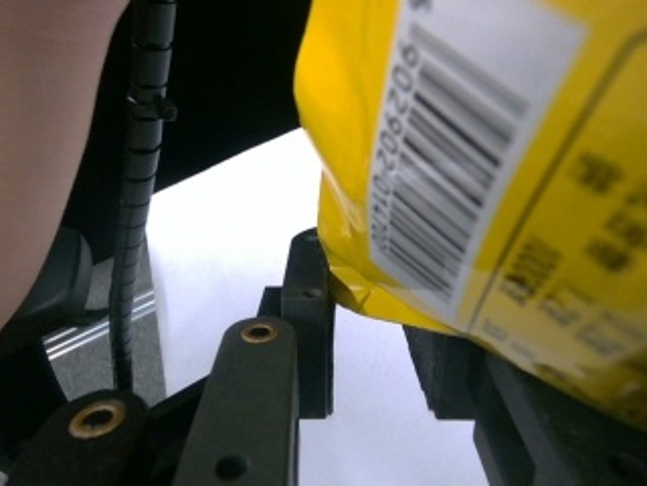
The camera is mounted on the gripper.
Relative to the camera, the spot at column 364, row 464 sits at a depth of 7.8 inches.
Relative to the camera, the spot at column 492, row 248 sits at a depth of 2.6 inches.
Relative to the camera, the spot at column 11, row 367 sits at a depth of 11.2 inches.
